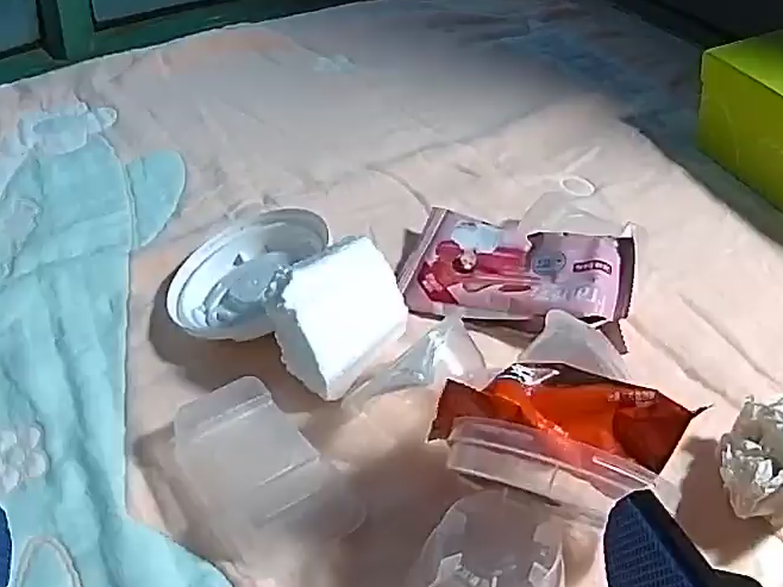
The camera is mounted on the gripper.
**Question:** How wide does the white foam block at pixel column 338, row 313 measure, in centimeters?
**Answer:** 6.9 cm

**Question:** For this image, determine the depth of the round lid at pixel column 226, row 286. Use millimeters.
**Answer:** 407 mm

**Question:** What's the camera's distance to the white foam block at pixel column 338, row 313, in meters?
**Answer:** 0.328 m

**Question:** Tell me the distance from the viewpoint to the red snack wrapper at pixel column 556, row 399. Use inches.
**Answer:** 9.9 in

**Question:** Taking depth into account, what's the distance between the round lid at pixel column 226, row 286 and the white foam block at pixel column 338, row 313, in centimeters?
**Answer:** 9.9 cm

